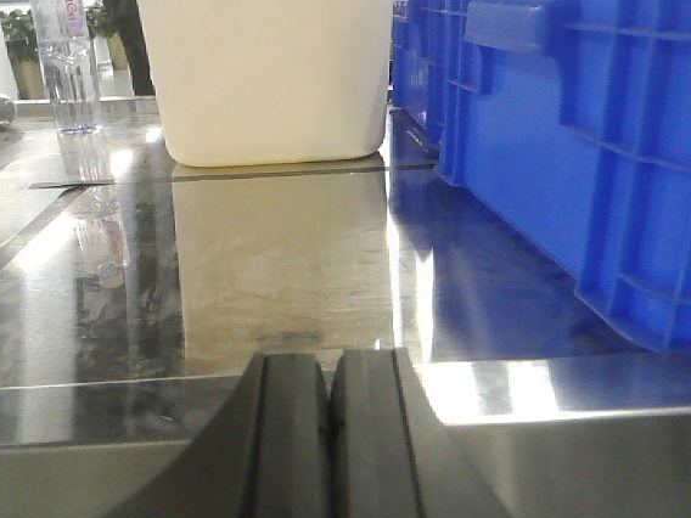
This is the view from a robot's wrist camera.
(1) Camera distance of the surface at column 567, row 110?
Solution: 31 centimeters.
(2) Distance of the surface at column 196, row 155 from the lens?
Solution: 57 centimeters from the camera.
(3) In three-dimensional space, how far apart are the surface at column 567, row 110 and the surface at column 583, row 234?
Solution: I get 6 centimeters.
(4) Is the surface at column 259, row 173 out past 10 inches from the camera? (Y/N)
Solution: Y
